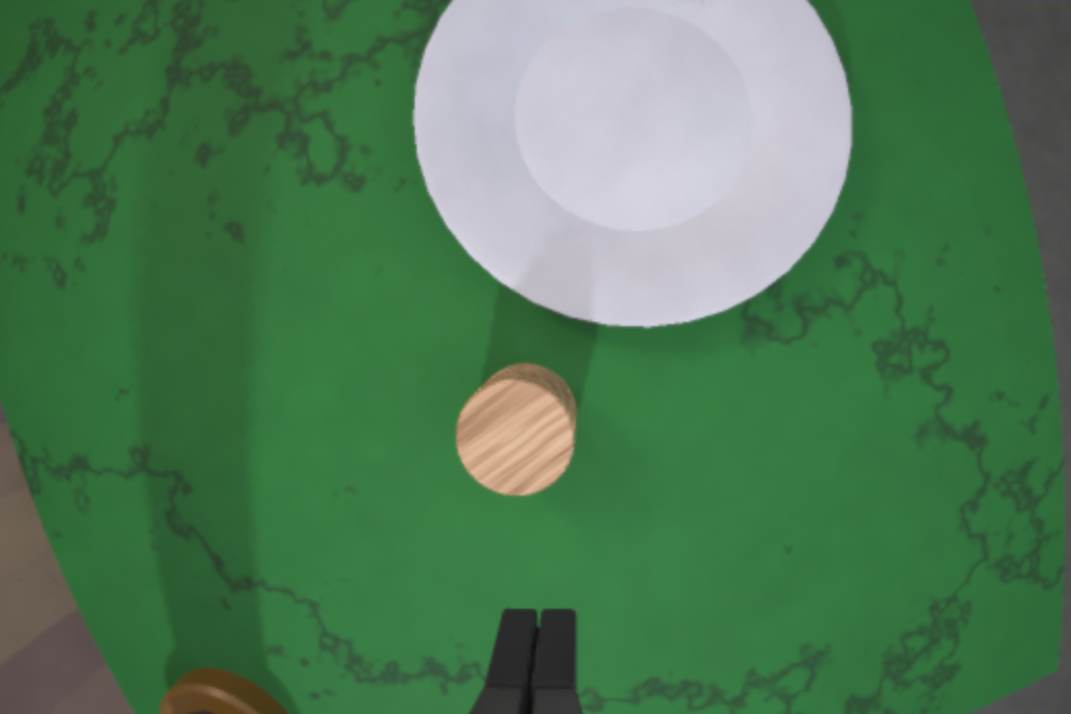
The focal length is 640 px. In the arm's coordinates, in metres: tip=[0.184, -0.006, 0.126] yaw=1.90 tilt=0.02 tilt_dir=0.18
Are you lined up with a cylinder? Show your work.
Cylinder: at (518, 430)
Where the gripper would land: (562, 466)
Offset right in the image ≈ -0.013 m
Offset up in the image ≈ 0.027 m
Image right, in the arm's axes = (cos(yaw), sin(yaw)) = (cos(1.90), sin(1.90)) = (-0.323, 0.946)
Image up, in the arm's axes = (-sin(yaw), cos(yaw)) = (-0.946, -0.323)
Move = offset right × image right + offset up × image up = -0.013 × (-0.323, 0.946) + 0.027 × (-0.946, -0.323) = (-0.021, -0.021) m
New position = tip + move = (0.184, -0.006) + (-0.021, -0.021) = (0.163, -0.027) m
Length of the move = √((-0.021)² + (-0.021)²) = 0.030 m
Lined up (within 0.02 m)? 0.030 ≥ 0.02, so no
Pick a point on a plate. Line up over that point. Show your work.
Plate: at (632, 120)
Where the gripper would land: (562, 466)
Offset right in the image ≈ 0.028 m
Offset up in the image ≈ 0.143 m
Image right, in the arm's axes = (cos(yaw), sin(yaw)) = (cos(1.90), sin(1.90)) = (-0.323, 0.946)
Image up, in the arm's axes = (-sin(yaw), cos(yaw)) = (-0.946, -0.323)
Move = offset right × image right + offset up × image up = 0.028 × (-0.323, 0.946) + 0.143 × (-0.946, -0.323) = (-0.144, -0.020) m
New position = tip + move = (0.184, -0.006) + (-0.144, -0.020) = (0.040, -0.026) m
Length of the move = √((-0.144)² + (-0.020)²) = 0.145 m
Already lined up (within 0.02 m)? 0.145 ≥ 0.02, so no
